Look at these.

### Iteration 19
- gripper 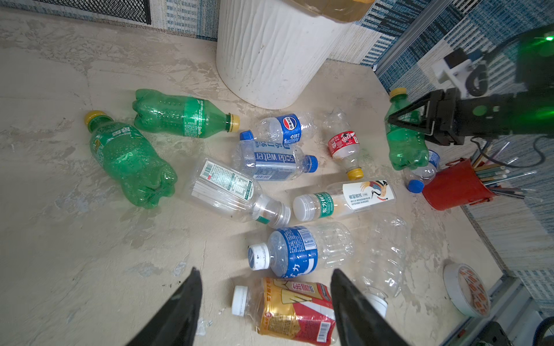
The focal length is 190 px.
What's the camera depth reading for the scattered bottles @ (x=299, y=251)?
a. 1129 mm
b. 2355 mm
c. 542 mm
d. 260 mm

d.

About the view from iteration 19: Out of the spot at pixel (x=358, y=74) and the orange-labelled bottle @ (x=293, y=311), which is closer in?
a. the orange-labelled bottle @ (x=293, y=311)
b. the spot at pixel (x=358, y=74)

a.

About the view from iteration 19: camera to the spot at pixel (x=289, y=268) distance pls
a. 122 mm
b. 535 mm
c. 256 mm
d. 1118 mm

c.


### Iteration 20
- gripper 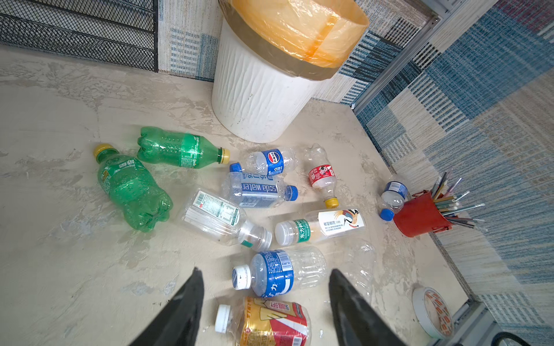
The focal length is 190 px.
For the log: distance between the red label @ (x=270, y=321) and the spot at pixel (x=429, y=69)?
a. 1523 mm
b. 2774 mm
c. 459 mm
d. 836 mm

d.

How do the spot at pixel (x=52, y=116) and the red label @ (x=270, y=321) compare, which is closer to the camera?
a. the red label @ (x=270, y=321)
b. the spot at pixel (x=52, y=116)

a.

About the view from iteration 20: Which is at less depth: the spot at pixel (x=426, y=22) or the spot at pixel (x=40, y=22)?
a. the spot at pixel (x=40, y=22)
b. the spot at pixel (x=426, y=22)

a.

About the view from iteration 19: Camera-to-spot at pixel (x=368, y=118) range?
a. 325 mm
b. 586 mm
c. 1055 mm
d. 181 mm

b.

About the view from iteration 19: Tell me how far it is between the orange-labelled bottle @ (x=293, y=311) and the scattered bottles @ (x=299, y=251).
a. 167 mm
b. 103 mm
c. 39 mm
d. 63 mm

d.

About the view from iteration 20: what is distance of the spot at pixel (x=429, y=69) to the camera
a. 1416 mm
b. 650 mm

b.

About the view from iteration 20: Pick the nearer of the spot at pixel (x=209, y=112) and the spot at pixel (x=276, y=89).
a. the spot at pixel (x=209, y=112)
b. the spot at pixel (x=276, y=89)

b.

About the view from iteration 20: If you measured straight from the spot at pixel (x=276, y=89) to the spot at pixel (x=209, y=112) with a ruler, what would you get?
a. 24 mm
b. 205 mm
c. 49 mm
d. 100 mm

b.

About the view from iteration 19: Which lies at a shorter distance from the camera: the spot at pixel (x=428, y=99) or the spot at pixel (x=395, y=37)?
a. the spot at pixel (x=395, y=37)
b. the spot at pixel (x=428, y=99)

b.

